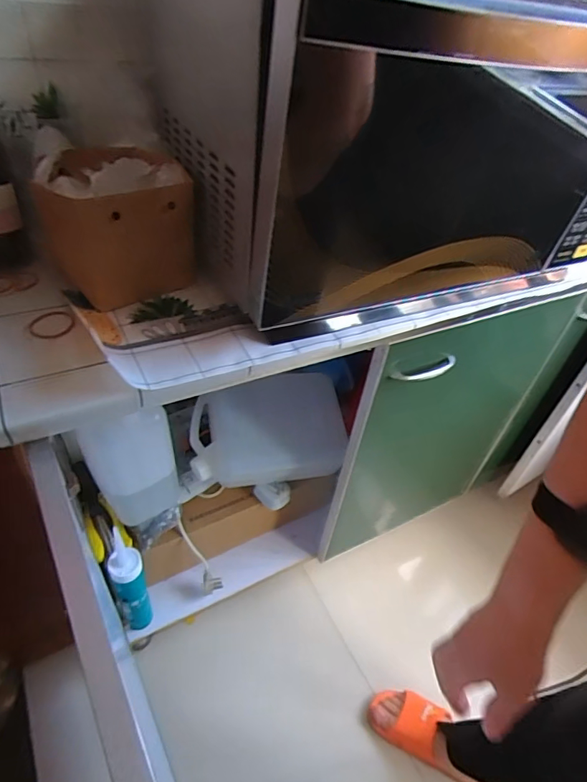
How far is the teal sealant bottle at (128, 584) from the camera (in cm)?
78.0
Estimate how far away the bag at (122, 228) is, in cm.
51.2
